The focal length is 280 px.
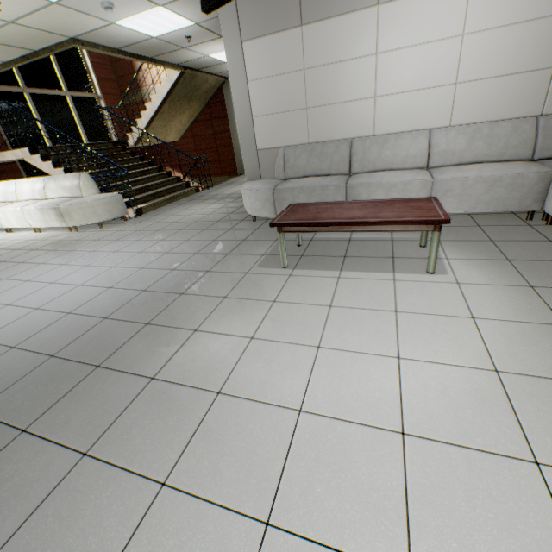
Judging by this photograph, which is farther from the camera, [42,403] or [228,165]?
[228,165]

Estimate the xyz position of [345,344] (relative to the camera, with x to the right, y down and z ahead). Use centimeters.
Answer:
(47, 47, 187)

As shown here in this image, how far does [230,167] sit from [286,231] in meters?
9.74

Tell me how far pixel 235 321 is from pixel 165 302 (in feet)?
2.87

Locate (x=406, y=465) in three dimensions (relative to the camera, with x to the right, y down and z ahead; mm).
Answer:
(559, 811, 1182)

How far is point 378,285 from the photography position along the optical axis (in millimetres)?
2494

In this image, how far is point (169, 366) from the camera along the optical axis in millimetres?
1900

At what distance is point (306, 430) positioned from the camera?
4.50 feet

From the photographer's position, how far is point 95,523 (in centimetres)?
114

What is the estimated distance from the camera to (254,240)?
399 centimetres

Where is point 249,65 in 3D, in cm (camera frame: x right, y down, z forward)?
(-41, -326, 429)

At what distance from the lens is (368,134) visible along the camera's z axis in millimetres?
4199

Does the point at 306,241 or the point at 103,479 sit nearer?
the point at 103,479

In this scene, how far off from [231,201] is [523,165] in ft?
17.4

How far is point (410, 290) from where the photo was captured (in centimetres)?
236

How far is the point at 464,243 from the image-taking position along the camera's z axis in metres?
3.03

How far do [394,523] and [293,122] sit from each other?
15.9ft

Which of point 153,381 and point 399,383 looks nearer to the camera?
point 399,383

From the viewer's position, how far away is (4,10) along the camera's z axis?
383cm

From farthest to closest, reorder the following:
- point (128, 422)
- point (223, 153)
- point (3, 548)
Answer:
point (223, 153) → point (128, 422) → point (3, 548)

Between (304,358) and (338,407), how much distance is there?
40cm

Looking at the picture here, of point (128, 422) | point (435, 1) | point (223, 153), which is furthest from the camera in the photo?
point (223, 153)

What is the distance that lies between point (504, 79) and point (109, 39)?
6.61m
